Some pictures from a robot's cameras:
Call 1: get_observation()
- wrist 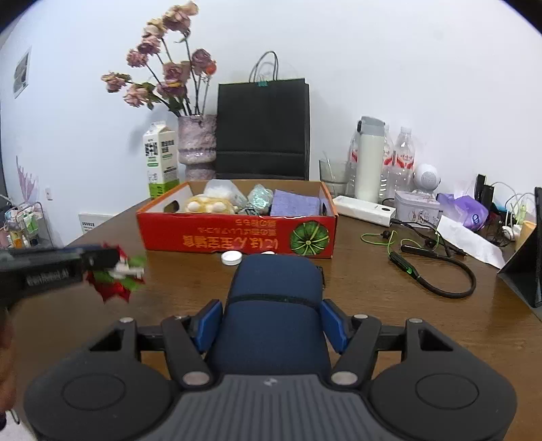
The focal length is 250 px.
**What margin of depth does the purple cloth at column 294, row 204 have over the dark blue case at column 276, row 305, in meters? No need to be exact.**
roughly 0.39 metres

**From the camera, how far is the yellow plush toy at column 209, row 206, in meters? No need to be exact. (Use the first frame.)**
roughly 0.48 metres

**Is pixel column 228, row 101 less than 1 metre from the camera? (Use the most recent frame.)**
yes

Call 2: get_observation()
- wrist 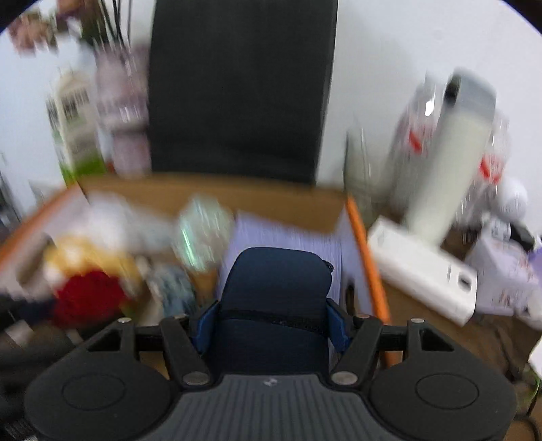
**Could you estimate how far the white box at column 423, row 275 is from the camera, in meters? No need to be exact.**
roughly 0.23 metres

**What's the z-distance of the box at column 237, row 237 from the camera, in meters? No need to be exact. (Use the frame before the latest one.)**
roughly 0.38 metres

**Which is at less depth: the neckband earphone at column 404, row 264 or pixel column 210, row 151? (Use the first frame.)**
the neckband earphone at column 404, row 264

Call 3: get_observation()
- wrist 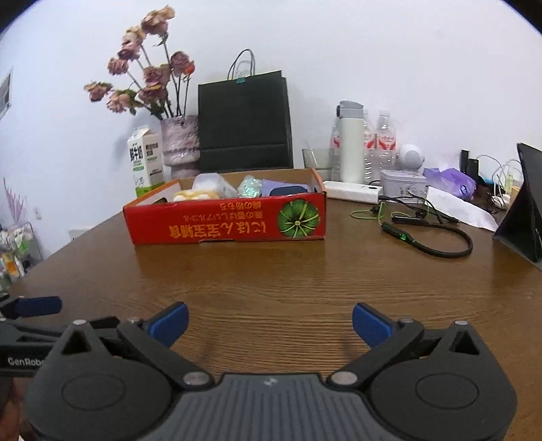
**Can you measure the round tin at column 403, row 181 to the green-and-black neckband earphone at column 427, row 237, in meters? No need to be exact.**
roughly 0.20 metres

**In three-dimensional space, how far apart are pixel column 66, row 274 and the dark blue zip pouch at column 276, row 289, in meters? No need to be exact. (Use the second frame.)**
roughly 0.18 metres

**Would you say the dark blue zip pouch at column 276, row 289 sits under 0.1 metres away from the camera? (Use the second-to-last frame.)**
no

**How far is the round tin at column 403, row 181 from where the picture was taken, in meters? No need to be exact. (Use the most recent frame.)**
roughly 0.50 metres

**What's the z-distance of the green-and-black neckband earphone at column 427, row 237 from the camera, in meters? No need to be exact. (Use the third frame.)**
roughly 0.35 metres

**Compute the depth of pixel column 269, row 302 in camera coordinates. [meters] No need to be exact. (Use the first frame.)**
roughly 0.12 metres

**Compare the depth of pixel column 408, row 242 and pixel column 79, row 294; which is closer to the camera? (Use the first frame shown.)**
pixel column 79, row 294

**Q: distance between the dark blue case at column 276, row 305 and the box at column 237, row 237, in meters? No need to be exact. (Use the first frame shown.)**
roughly 0.27 metres

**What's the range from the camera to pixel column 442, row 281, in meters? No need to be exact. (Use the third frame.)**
roughly 0.25 metres

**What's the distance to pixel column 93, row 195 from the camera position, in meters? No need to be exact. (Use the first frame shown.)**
roughly 1.03 metres

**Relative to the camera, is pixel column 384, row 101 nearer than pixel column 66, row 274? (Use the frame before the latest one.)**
no

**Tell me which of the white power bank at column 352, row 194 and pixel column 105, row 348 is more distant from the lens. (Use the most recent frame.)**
the white power bank at column 352, row 194

